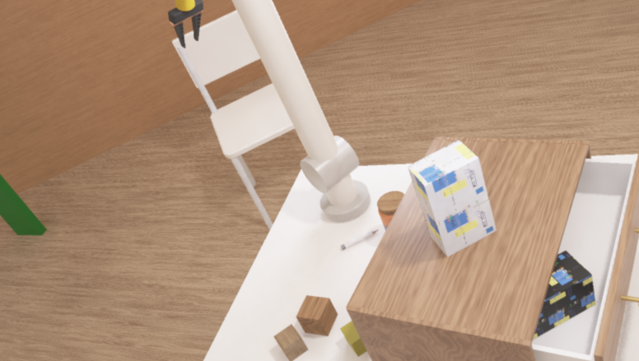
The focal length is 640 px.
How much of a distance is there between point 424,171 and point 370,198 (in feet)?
2.046

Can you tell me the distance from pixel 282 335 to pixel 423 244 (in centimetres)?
39.3

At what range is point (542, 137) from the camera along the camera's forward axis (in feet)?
9.167

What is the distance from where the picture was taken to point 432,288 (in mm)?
1057

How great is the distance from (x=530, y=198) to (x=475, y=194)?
150 millimetres

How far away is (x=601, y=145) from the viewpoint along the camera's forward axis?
2.634 metres

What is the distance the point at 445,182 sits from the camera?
100.9 cm

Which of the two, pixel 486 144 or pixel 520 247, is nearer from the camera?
pixel 520 247

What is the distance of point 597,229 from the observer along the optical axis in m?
1.174

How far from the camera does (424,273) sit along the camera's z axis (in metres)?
1.087

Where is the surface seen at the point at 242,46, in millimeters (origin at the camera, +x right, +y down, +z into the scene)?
(-343, -597, 2866)

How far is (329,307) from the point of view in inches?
53.74

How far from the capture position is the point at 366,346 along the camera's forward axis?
45.15 inches

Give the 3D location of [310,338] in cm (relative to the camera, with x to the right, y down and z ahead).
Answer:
(-2.0, 33.7, 137.5)

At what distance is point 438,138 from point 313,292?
0.450 meters

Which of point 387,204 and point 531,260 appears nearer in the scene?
point 531,260

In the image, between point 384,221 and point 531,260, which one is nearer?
point 531,260
